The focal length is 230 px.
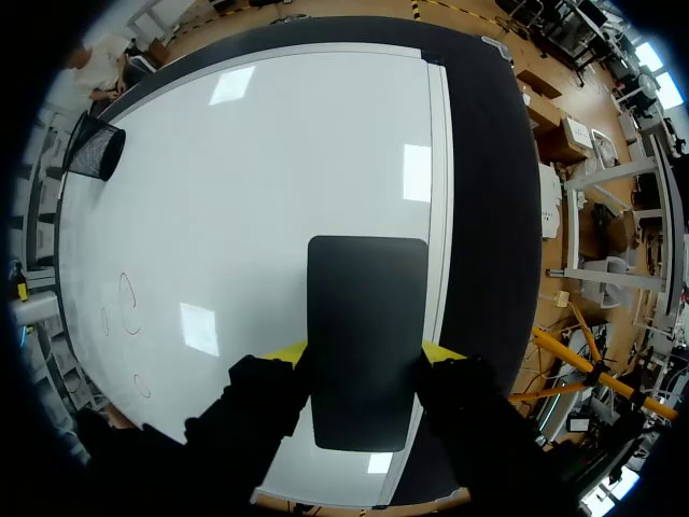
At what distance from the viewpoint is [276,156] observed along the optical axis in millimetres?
156

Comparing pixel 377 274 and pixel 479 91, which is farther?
pixel 479 91

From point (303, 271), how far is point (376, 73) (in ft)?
0.601

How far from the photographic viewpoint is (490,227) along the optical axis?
0.160 m

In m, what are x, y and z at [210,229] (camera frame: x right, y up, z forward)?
(-0.123, 0.024, 0.160)

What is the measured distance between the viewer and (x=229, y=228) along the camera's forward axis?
0.523 ft

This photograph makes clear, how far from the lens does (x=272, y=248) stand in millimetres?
160

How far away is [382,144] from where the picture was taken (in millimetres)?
155

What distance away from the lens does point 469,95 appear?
0.153m

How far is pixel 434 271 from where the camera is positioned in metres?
0.159

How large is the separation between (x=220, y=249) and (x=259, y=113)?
0.400 ft

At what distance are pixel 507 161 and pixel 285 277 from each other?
21.3cm

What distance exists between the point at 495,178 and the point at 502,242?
55 mm

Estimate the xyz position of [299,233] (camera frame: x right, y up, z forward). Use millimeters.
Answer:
(-42, 18, 159)

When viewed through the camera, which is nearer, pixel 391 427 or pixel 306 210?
pixel 391 427

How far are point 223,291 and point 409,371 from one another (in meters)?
0.153

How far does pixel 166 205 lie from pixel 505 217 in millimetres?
313

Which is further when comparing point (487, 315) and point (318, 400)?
point (487, 315)

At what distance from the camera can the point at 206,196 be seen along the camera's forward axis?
0.519 ft

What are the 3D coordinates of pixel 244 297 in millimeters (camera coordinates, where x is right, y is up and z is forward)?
(-89, -31, 162)

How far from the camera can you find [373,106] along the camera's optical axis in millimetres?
154
